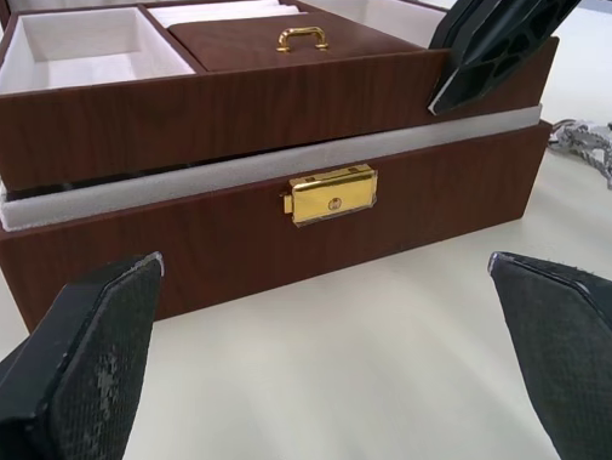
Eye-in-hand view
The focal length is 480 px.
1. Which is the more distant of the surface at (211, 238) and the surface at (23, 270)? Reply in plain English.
It's the surface at (211, 238).
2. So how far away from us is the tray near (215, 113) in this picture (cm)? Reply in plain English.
15.0 centimetres, roughly.
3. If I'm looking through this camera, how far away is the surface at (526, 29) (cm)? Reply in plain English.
That's 16.7 centimetres.
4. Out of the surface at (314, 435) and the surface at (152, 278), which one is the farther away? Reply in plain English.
The surface at (314, 435), I'd say.
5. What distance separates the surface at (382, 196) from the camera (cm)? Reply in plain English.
It's about 19.0 centimetres away.
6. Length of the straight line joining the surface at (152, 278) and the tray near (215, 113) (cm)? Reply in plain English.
I'd say 7.2 centimetres.
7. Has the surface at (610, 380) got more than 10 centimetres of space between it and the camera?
no
